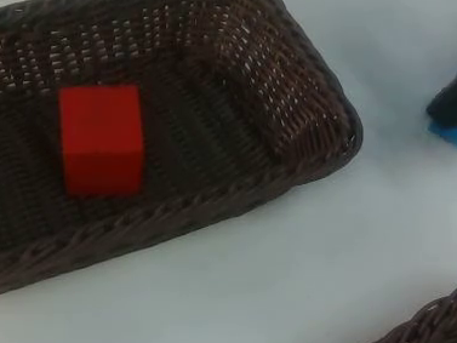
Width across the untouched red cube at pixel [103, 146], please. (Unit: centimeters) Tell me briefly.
About 4.8 cm.
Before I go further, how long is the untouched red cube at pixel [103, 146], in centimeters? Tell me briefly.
Roughly 6.9 cm at its longest.
